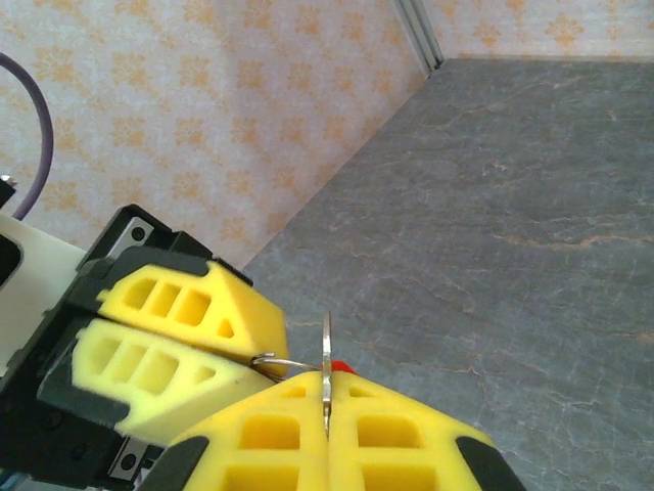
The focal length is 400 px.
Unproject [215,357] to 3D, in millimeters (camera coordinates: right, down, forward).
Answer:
(-31, 31, 107)

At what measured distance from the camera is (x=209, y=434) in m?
0.066

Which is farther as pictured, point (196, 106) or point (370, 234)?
point (196, 106)

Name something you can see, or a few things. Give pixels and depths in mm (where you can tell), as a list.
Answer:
- keyring (271, 359)
- key (327, 353): 87 mm

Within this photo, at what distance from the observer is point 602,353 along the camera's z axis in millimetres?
349

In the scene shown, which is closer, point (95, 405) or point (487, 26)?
point (95, 405)

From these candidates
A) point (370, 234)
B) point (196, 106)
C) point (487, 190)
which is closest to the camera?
point (487, 190)

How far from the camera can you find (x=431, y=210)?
0.567 meters

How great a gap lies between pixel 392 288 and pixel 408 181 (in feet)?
0.649

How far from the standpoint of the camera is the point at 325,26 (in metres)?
0.717

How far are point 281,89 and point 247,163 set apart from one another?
14.6cm

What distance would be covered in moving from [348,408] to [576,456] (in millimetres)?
340

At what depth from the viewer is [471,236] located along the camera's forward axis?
0.502 metres

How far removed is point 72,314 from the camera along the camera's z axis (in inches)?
5.45

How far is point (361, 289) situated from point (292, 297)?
0.402ft

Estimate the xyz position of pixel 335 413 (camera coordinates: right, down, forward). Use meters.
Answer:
(0.001, 0.031, 0.072)

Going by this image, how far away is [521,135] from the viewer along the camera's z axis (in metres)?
0.560

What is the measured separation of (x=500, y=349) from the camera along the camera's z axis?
1.309 ft
